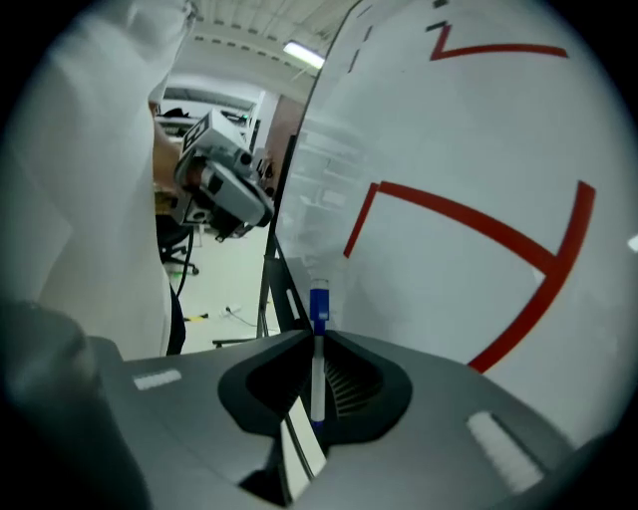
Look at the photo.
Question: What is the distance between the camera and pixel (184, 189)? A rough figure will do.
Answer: 15cm

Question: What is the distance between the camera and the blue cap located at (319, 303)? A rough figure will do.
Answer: 12cm

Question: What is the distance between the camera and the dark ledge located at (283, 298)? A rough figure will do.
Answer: 27cm

